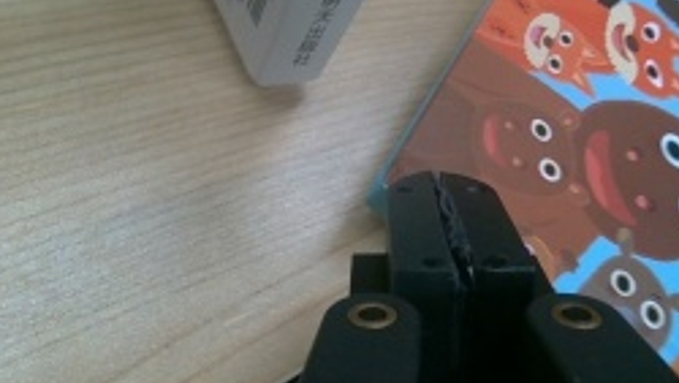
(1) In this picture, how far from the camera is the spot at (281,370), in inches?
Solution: 4.6 inches
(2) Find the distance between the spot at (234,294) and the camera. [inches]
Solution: 4.7 inches
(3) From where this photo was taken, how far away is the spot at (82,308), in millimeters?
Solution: 110 millimeters
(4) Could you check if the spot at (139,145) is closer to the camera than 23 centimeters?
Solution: yes
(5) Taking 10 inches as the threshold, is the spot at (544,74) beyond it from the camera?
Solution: no
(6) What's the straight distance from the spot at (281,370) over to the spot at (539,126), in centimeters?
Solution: 9.4 centimeters
